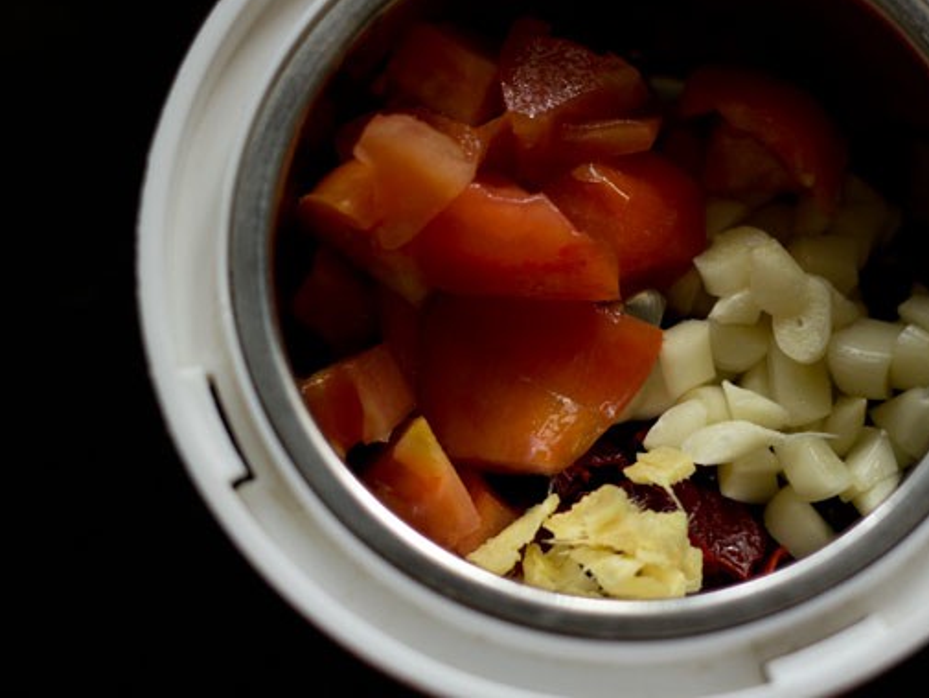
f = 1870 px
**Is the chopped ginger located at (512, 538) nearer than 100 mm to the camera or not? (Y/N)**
N

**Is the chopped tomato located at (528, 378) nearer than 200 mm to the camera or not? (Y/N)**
N

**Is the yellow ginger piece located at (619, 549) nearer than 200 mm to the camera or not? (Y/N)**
N

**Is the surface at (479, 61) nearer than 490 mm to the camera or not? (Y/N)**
Y

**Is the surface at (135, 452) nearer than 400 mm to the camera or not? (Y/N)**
Y

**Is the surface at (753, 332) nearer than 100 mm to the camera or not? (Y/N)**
N

